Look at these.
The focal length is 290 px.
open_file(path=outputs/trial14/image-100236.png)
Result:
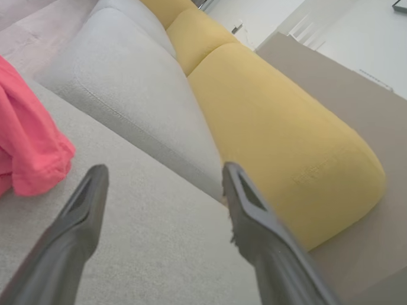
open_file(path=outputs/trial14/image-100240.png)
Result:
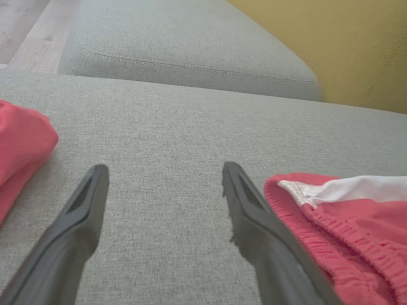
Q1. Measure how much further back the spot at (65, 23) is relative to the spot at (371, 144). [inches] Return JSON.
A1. {"value_in": 46.3}

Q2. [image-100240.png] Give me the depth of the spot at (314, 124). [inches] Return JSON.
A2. {"value_in": 14.2}

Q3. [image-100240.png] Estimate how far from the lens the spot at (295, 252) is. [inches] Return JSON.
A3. {"value_in": 2.8}

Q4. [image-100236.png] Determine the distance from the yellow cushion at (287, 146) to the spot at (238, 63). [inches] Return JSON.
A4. {"value_in": 25.4}

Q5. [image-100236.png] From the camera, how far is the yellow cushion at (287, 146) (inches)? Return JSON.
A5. {"value_in": 33.8}

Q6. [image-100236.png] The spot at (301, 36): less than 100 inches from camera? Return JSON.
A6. {"value": true}

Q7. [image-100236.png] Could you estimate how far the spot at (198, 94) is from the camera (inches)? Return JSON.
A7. {"value_in": 57.3}

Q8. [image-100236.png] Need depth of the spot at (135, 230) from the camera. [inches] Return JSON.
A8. {"value_in": 12.5}

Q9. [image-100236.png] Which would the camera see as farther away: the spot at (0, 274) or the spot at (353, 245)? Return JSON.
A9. {"value": "spot at (353, 245)"}

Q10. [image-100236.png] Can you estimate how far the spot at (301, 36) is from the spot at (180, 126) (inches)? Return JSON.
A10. {"value_in": 58.4}

